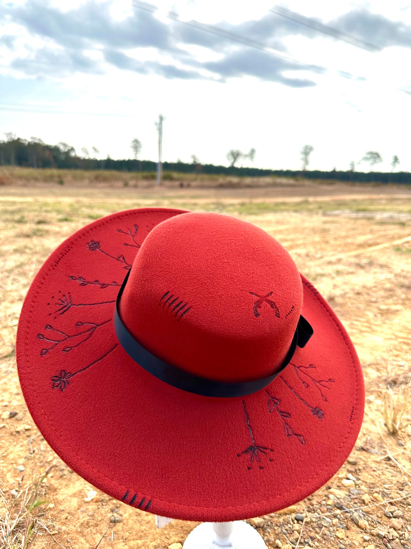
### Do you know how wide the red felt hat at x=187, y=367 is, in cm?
About 36.9 centimetres, judging by the image.

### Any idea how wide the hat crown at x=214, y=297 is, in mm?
Best guess: 176 millimetres.

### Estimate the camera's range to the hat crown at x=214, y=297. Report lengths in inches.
18.3 inches or so.

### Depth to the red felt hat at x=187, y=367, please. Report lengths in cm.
Around 48.8 centimetres.

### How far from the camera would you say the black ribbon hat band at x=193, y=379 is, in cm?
Maybe 48.5 centimetres.

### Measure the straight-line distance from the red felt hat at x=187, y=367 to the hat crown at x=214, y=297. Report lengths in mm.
About 80 millimetres apart.

